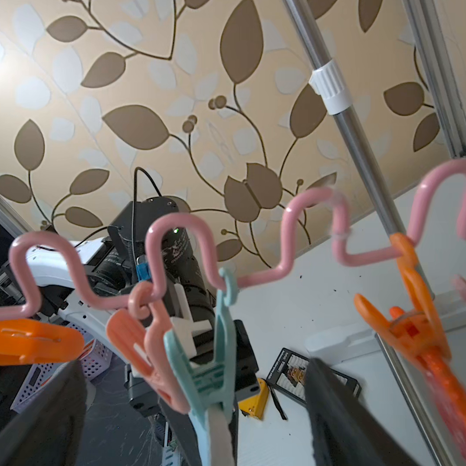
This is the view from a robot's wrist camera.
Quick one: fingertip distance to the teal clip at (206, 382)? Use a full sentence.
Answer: The teal clip at (206, 382) lies roughly 2.4 centimeters from the fingertips.
